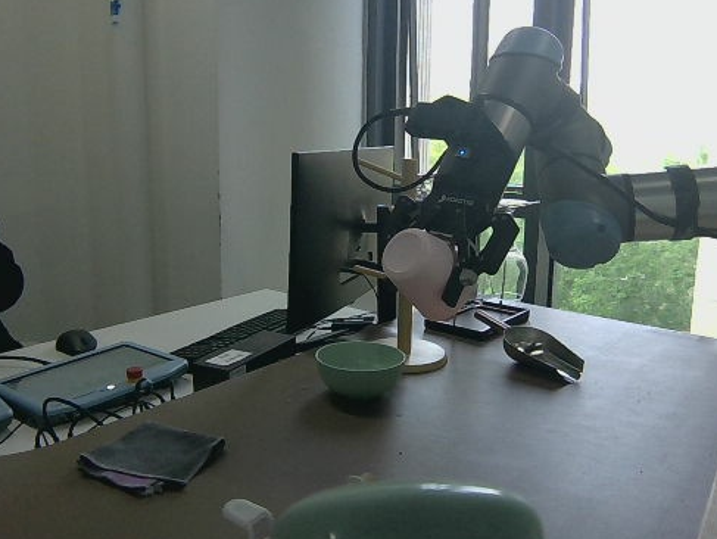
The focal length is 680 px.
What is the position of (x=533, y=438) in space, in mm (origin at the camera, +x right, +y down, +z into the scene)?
(227, 218, 890)

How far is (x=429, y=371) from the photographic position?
1.127m

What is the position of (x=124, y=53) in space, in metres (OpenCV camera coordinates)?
(-0.920, -0.849, 2.678)

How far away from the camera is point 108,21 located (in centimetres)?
268.6

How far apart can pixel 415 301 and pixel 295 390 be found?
41.8 centimetres

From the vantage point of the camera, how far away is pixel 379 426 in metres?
0.919

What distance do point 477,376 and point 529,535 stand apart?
101.8cm

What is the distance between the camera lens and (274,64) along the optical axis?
2831 millimetres

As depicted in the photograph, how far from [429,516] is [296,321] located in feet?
3.675

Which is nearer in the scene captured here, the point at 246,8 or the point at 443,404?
the point at 443,404

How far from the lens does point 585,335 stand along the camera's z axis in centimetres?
134.7

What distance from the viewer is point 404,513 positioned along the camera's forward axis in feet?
0.345

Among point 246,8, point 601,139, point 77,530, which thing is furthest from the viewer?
point 246,8

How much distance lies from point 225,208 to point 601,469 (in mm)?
2125

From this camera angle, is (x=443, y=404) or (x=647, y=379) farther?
(x=647, y=379)

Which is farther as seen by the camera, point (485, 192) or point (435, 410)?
point (435, 410)

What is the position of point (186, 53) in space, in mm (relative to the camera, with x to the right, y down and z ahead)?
(-663, -832, 2625)

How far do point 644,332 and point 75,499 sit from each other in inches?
42.64

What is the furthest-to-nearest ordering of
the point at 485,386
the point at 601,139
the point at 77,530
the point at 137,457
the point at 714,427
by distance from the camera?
the point at 485,386 > the point at 714,427 > the point at 137,457 > the point at 601,139 > the point at 77,530

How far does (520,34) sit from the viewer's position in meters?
0.724

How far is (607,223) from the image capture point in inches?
27.35

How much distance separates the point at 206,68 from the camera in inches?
101.94

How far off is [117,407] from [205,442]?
0.443 meters
